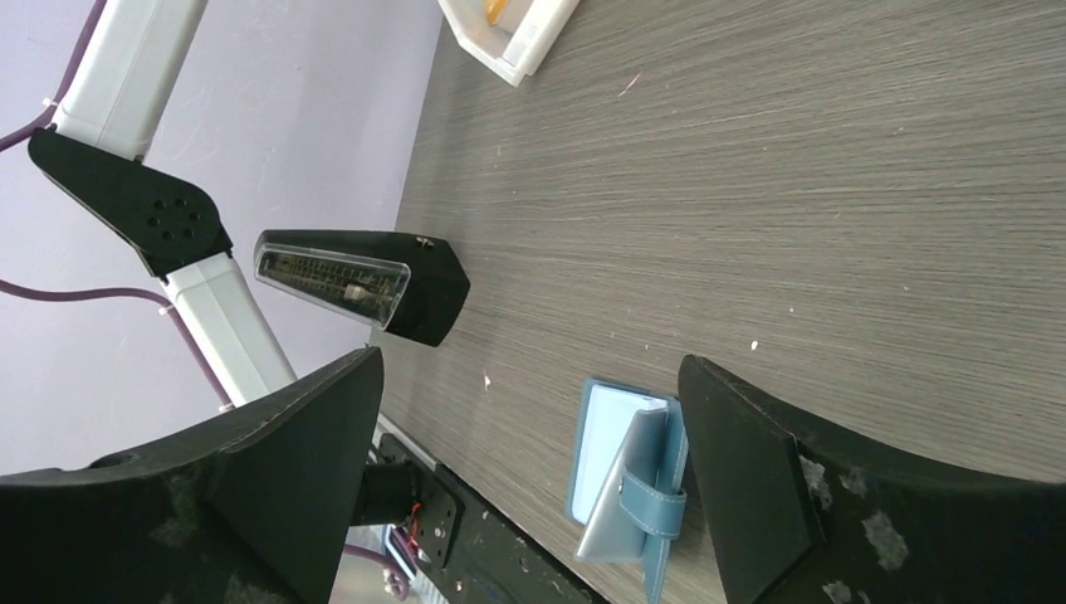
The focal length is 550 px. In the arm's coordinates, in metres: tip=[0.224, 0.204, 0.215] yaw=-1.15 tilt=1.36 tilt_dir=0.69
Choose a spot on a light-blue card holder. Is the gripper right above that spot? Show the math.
Light-blue card holder: pixel (631, 447)
Going straight down, the gripper lands at: (854, 425)
Gap right in the image ~ -0.102 m
Gap up in the image ~ -0.006 m
Image right, in the arm's axes = (cos(yaw), sin(yaw)) = (cos(-1.15), sin(-1.15)) = (0.408, -0.913)
Image up, in the arm's axes = (-sin(yaw), cos(yaw)) = (0.913, 0.408)
Move = gap right * image right + gap up * image up = -0.102 * (0.408, -0.913) + (-0.006) * (0.913, 0.408) = (-0.047, 0.091) m
New position = tip + move = (0.224, 0.204) + (-0.047, 0.091) = (0.177, 0.295) m
Length of the move = sqrt((-0.047)**2 + 0.091**2) = 0.102 m
Lined up (within 0.02 m)? 0.102 >= 0.02, so no
